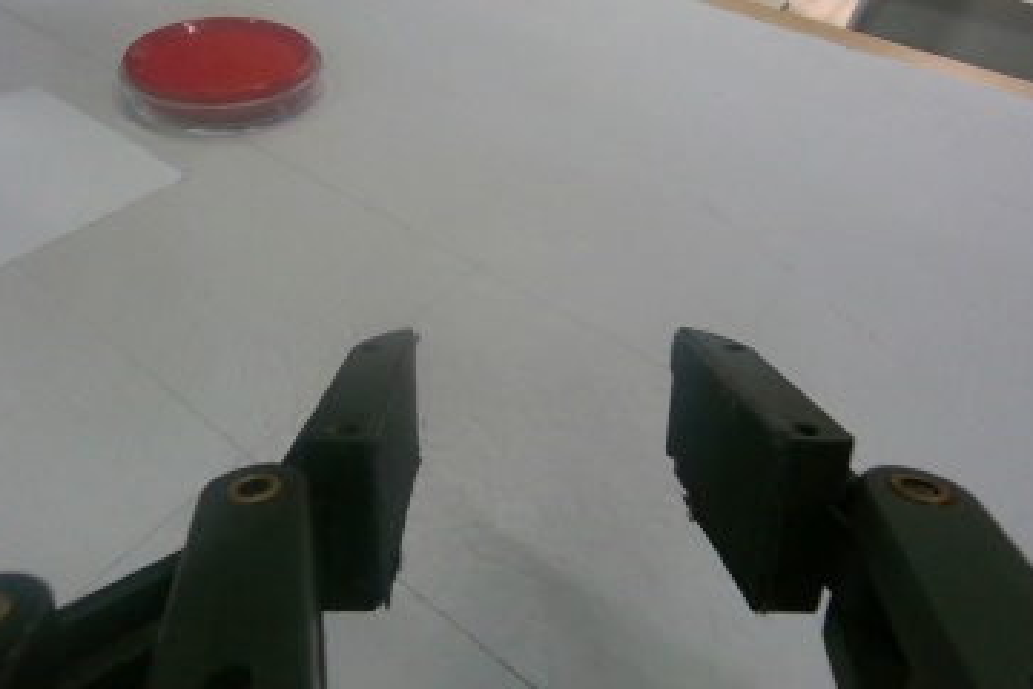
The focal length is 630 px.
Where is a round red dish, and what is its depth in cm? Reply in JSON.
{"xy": [219, 70], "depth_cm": 25.1}
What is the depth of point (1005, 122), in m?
0.312
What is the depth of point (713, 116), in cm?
28.5
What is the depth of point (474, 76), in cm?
29.2
